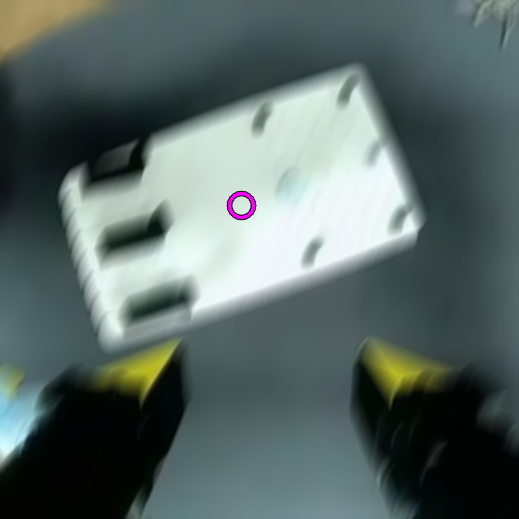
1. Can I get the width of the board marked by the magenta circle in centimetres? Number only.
16.2
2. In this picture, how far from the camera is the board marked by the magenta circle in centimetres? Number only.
31.5
